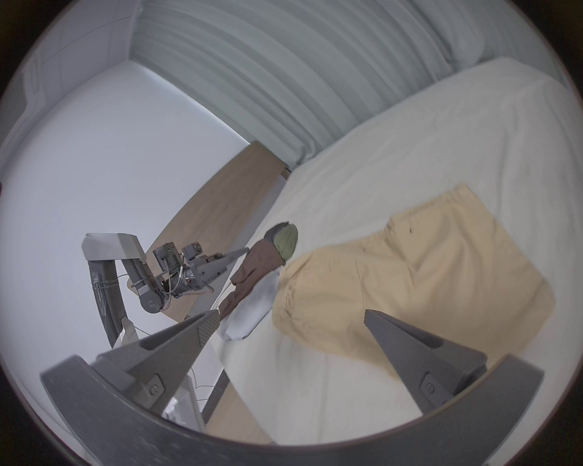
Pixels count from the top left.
The surface at <206, 246> and the surface at <165, 121> are 112.3 cm apart.
The surface at <206, 246> and the surface at <223, 174> differ in depth, and the closer of them is the surface at <206, 246>.
Measured from the camera, the closer of the surface at <414, 152> and the surface at <339, 313> is the surface at <339, 313>.
